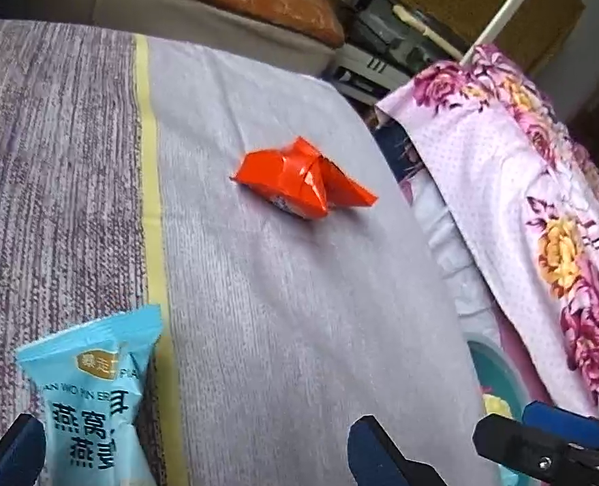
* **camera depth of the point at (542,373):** 18.8 inches.
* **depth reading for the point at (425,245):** 14.6 inches.
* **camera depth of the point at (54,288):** 6.6 inches.
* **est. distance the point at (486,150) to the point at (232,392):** 24.3 inches.
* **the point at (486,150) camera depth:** 25.3 inches.
